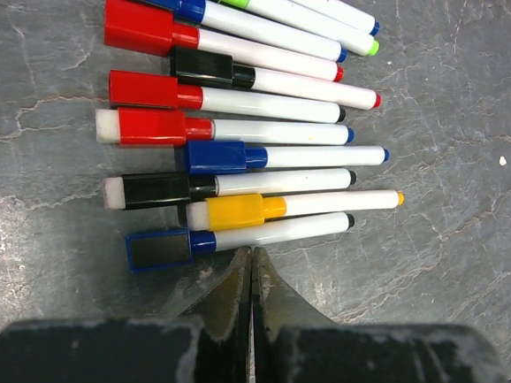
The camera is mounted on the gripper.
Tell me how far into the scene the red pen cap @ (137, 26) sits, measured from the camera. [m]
The camera is 0.123 m from the red pen cap @ (137, 26).
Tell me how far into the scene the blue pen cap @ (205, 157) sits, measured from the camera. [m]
The camera is 0.130 m from the blue pen cap @ (205, 157).
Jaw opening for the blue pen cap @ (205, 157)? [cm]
Best guess: 1.2 cm.
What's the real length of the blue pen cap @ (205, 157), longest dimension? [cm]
Probably 2.3 cm.
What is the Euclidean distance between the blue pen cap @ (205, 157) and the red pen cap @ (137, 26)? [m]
0.052 m
